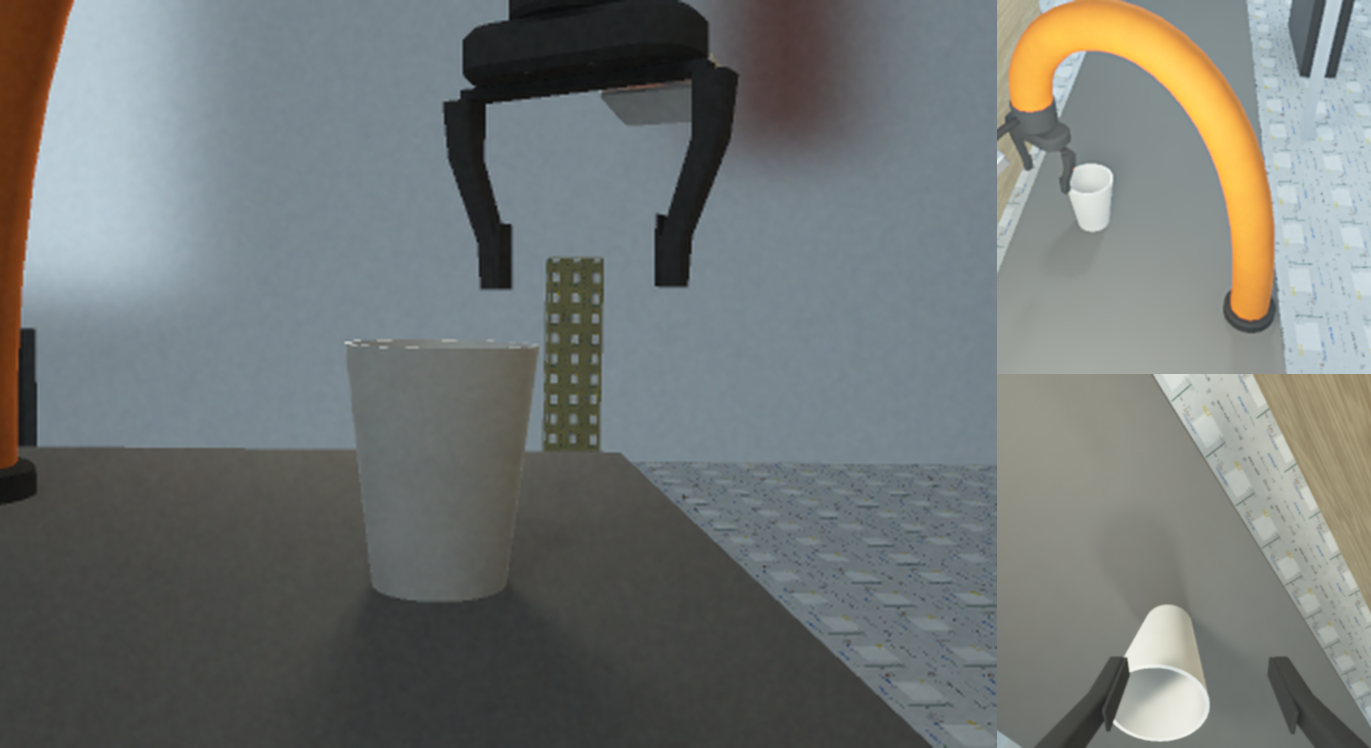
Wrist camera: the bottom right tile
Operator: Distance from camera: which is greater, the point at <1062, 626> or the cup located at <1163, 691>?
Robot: The point at <1062, 626> is further away.
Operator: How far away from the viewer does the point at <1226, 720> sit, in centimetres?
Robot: 33.9 cm or so.
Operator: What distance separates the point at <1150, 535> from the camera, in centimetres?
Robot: Close to 24.3 cm.
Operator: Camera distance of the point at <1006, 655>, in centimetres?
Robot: That's 30.4 cm.
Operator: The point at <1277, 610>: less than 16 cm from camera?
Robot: No.
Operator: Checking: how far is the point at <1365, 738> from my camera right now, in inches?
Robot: 13.7 in from the camera.
